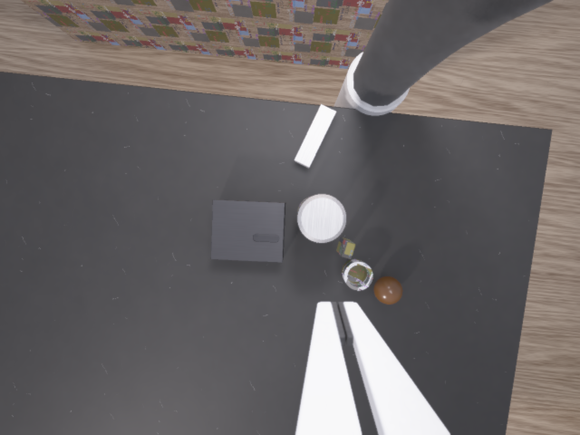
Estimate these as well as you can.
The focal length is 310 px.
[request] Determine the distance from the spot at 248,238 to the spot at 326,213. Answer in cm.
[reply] approx. 14.3 cm
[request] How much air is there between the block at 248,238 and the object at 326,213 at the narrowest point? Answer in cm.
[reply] approx. 1.8 cm
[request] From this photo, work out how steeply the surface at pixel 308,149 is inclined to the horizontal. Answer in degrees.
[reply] approx. 0 deg
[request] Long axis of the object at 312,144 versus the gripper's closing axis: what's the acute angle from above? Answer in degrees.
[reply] approx. 64 deg
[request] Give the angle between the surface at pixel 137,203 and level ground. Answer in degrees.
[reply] approx. 0 deg
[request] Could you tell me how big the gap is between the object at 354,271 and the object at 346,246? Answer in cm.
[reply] approx. 1.1 cm
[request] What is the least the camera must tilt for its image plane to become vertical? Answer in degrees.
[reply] approx. 87 deg
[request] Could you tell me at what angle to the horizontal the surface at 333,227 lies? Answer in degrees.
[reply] approx. 1 deg
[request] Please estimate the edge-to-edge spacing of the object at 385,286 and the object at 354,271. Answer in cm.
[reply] approx. 1.0 cm
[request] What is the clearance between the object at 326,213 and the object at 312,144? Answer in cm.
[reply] approx. 4.2 cm
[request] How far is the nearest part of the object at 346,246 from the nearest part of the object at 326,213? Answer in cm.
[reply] approx. 2.5 cm
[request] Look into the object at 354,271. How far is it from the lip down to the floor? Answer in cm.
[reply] approx. 2.7 cm
